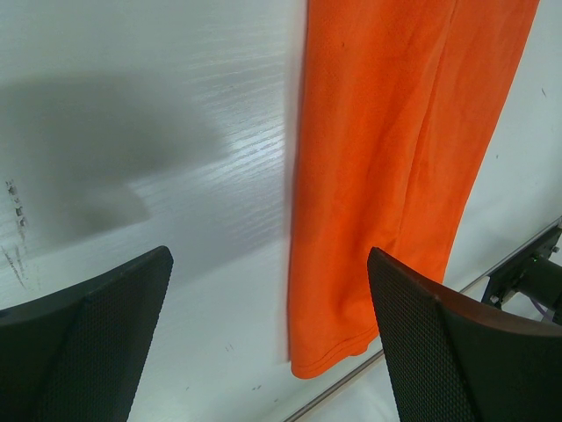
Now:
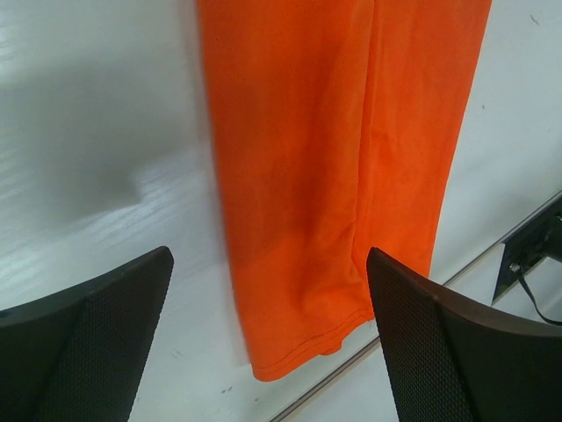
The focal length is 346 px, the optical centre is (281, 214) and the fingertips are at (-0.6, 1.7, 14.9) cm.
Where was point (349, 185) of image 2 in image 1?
[399, 205]
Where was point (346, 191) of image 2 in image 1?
[395, 209]
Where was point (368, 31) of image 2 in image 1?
[433, 77]
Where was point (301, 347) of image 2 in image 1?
[336, 348]
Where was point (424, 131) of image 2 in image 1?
[454, 164]
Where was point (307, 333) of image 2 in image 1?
[342, 335]
